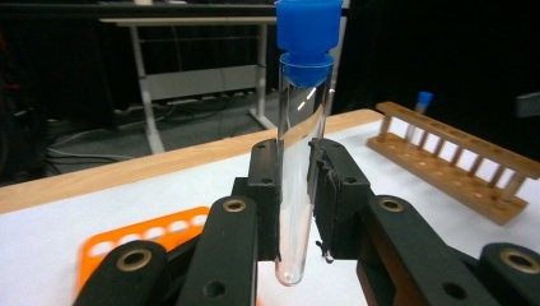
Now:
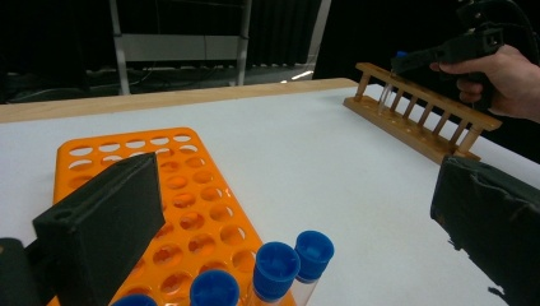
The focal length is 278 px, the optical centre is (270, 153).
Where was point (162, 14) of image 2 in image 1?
[182, 52]
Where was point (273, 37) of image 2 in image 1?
hidden
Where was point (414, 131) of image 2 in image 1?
[447, 174]
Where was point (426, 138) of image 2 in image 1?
[461, 181]
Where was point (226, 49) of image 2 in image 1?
[244, 78]
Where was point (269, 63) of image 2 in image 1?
hidden
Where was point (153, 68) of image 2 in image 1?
[177, 102]
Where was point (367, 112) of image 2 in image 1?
[393, 154]
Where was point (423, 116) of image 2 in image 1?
[455, 156]
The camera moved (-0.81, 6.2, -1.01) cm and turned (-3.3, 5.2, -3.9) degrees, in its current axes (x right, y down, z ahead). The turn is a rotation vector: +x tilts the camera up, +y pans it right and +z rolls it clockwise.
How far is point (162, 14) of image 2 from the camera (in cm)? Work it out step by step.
Match in image 1: (182, 52)
Lens distortion: small
With the camera's turn undone = (182, 52) rotated by (3.3, -5.2, 3.9) degrees = (159, 23)
Disparity in y = 23 - 14 = 9 px, too small to triangulate
Depth ≈ 178.1 cm
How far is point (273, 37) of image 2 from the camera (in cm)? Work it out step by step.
Match in image 1: hidden, so can't triangulate
Depth ≈ 247.3 cm
